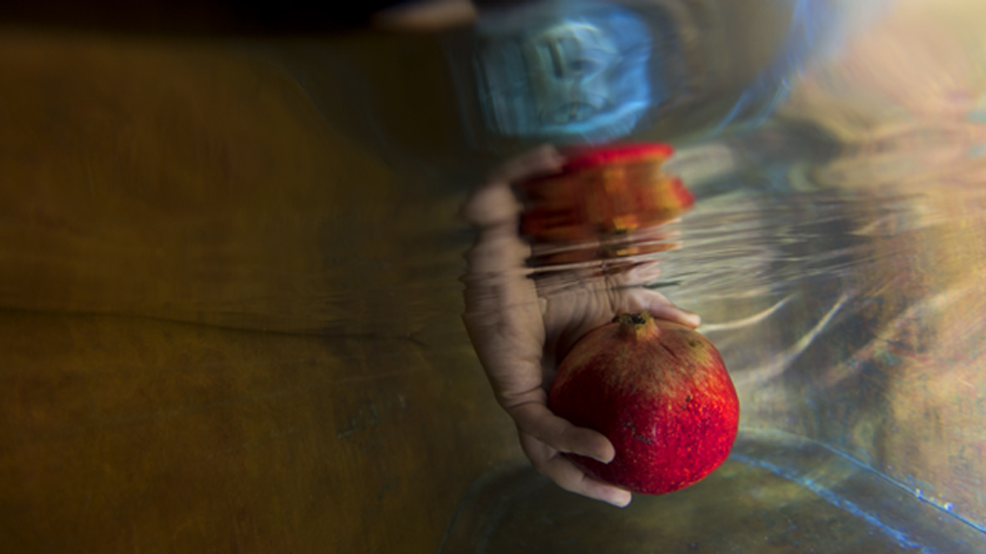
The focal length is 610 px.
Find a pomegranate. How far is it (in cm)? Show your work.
Location: (649, 403)
Edge pixels: (578, 342), (720, 464)
Size in the image = √((720 - 578)² + (464 - 342)²) = 187 px
Real size ≈ 9.0 cm
Distance = focal length × real size / size in the image = 610 × 9.0 / 187 = 29.4 cm
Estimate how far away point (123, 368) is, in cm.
28.6
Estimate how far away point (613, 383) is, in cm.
29.2
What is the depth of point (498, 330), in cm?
36.8
